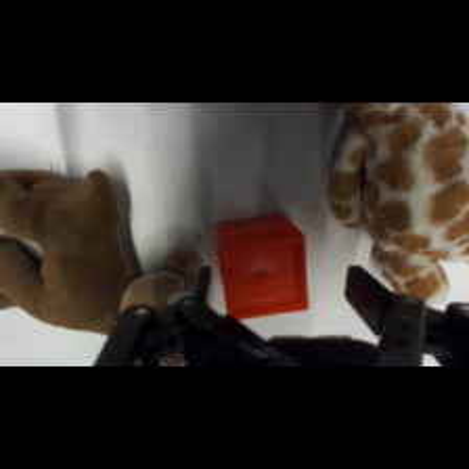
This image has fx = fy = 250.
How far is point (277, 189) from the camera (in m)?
0.199
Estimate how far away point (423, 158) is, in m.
0.145
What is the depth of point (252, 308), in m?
0.178
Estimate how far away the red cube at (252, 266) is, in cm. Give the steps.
Physical size ≈ 5.6 cm
Edge pixels: (219, 271), (305, 260)
Size in the image = √((305 − 219)² + (271 − 260)²) = 87 px
Distance = focal length × physical size / size in the image = 250 × 5.6 / 87 = 16.1 cm
